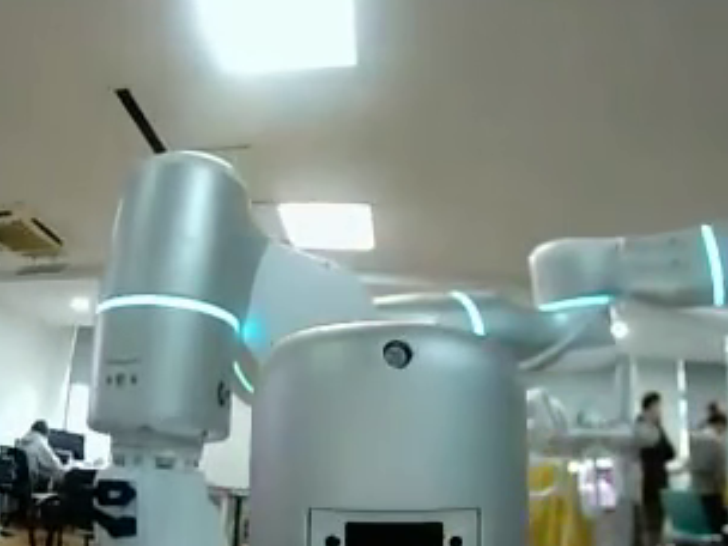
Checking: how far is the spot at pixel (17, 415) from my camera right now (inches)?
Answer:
approximately 172.1 in
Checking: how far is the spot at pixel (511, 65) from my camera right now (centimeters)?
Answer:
approximately 205.3 cm
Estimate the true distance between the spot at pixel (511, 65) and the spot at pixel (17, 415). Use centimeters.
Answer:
approximately 543.7 cm
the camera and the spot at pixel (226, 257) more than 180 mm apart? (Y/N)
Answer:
Y
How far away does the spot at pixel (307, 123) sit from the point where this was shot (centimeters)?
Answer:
approximately 253.6 cm
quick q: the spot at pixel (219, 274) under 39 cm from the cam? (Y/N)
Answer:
Y
